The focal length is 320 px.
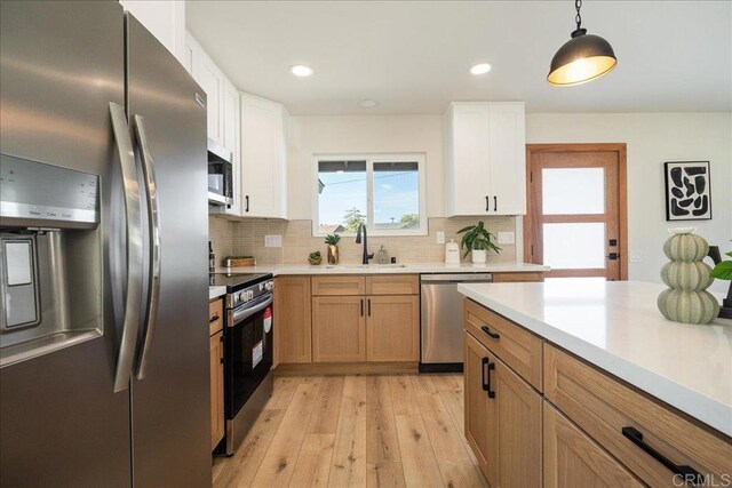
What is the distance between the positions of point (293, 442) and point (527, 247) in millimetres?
2951

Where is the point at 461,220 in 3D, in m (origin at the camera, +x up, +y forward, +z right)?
(0.26, 3.53, 1.04)

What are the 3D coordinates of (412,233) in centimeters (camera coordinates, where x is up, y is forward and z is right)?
(11, 354, 51)

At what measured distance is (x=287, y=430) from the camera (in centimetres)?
203

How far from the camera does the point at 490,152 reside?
3.19 m

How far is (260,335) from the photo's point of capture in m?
2.26

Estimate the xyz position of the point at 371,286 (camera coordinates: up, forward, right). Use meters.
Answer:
(-0.38, 2.87, 0.05)

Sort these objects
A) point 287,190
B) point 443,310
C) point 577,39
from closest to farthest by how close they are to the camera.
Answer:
point 577,39 < point 443,310 < point 287,190

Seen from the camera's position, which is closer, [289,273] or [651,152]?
[289,273]

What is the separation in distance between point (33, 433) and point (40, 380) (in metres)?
0.09

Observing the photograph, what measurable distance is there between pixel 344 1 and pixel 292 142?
1798 millimetres

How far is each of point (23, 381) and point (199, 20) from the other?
7.28 feet

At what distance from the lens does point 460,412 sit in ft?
7.29

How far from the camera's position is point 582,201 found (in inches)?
140

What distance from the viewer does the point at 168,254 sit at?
3.06ft

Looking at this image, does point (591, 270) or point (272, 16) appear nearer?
point (272, 16)

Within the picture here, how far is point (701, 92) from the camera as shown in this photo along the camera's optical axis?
307 centimetres

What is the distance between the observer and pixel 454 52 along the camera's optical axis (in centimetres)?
237

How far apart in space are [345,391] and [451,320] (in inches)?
42.4

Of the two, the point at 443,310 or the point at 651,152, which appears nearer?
the point at 443,310

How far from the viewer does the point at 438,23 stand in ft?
6.73

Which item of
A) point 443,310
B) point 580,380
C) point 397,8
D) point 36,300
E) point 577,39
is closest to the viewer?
point 36,300

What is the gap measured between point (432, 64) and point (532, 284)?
6.11ft
